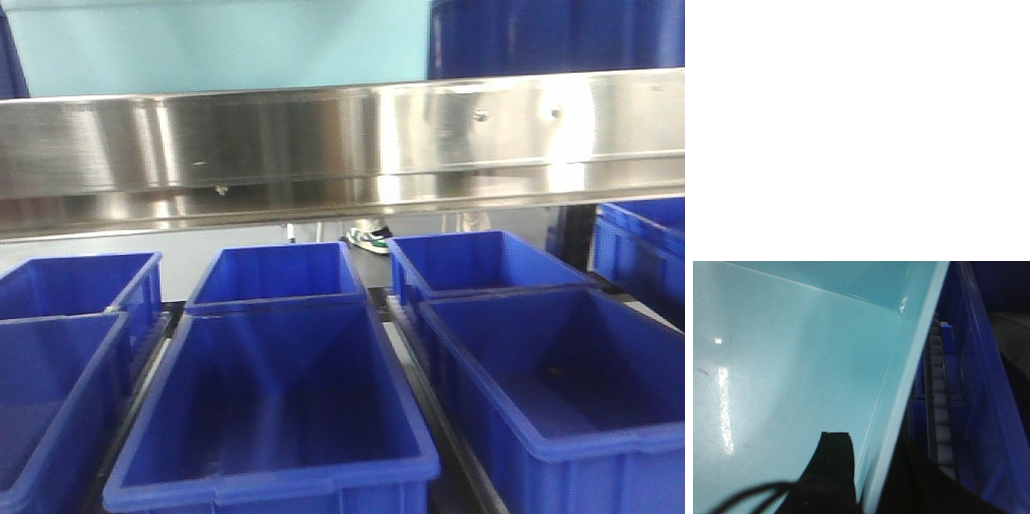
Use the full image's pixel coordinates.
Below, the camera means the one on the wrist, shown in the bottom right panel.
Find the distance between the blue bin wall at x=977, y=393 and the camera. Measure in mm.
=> 317 mm
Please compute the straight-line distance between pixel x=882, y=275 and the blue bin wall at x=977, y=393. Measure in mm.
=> 201 mm
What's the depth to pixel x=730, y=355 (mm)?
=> 189 mm
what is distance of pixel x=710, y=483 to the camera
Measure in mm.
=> 174 mm
